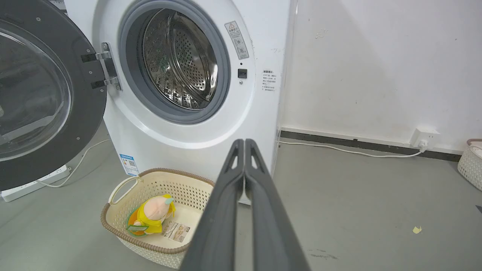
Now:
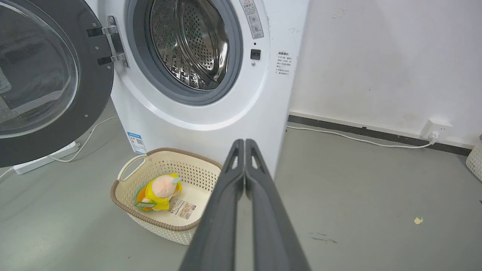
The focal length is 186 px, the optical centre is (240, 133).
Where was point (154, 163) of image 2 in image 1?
[146, 184]
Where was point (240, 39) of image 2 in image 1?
[227, 60]
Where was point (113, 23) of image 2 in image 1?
[107, 49]
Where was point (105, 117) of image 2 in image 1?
[98, 140]
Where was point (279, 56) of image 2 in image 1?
[264, 74]
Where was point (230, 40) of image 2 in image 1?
[218, 61]
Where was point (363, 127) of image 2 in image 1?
[355, 139]
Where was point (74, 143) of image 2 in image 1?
[65, 167]
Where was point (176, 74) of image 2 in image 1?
[169, 95]
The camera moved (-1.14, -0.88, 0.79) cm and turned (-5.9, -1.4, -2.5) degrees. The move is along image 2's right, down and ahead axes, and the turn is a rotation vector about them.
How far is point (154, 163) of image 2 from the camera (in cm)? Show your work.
Same point in image 1: (146, 184)
Lens distortion: small
Without the rotation = (146, 184) rotated by (5.9, 1.4, 2.5) degrees = (152, 160)
Shift in y = 160 - 163 = -3 px, too small to triangulate
Depth by eye ≈ 63.8 cm
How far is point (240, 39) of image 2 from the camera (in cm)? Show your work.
Same point in image 1: (227, 60)
Lens distortion: small
Without the rotation = (227, 60) rotated by (5.9, 1.4, 2.5) degrees = (235, 37)
Shift in x = 235 - 240 = -5 px, too small to triangulate
Depth by eye ≈ 41.4 cm
